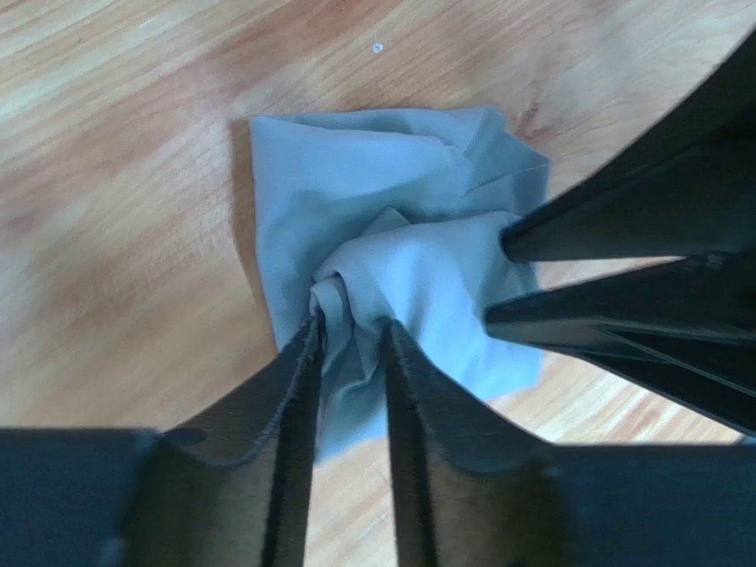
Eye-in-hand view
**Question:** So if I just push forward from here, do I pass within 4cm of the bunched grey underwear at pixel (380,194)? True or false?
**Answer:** True

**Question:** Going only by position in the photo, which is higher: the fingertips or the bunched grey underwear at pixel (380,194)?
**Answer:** The bunched grey underwear at pixel (380,194)

